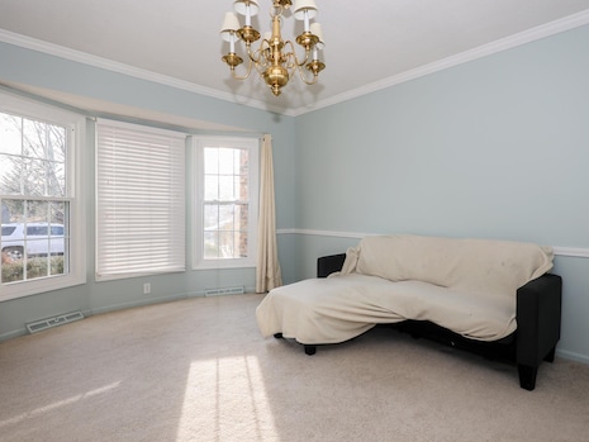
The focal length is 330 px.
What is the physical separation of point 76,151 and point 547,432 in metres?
4.56

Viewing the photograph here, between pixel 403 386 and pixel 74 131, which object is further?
pixel 74 131

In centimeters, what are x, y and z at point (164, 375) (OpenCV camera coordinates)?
(-91, 108, 244)

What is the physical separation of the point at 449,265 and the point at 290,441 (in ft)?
6.60

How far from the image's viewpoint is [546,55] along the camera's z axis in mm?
2573

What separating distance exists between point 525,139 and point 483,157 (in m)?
0.36

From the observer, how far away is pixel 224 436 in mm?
1789

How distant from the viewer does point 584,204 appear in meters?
2.41

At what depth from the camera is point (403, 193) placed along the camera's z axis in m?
3.65

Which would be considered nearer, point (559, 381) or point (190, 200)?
point (559, 381)

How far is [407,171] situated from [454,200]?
623 millimetres

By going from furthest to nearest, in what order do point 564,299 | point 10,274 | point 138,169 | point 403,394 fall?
point 138,169
point 10,274
point 564,299
point 403,394

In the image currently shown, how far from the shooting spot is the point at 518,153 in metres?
2.75

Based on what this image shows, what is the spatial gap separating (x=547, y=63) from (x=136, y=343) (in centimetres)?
419

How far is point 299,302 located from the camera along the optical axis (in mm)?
2719

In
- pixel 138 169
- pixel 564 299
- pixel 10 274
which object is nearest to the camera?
pixel 564 299

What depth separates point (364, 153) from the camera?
13.3 feet

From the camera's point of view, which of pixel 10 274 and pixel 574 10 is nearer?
pixel 574 10

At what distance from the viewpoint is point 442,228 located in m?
3.32

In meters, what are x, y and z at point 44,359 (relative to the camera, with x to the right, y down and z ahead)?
(-1.92, 1.07, 2.76)

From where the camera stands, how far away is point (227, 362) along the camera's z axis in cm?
261

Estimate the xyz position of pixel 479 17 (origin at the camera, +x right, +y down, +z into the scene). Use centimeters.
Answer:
(146, -160, 248)

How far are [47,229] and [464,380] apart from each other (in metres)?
3.98
